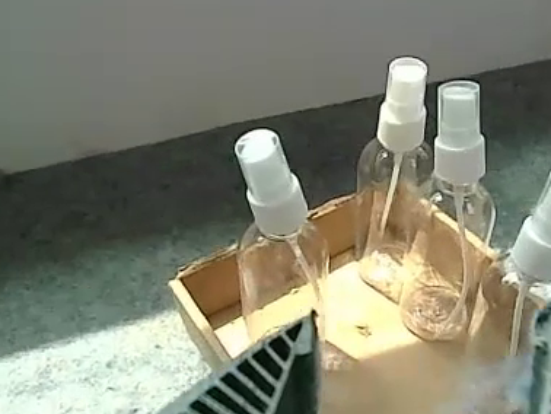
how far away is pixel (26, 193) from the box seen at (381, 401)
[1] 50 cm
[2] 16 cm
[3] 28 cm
3
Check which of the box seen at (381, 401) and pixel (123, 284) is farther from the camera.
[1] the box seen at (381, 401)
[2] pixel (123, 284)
2
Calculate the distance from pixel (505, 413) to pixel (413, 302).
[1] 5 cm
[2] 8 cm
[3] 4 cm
2
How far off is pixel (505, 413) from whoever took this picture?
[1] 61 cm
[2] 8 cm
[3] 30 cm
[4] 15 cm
3
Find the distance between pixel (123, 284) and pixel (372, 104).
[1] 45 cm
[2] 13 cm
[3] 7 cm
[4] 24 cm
4
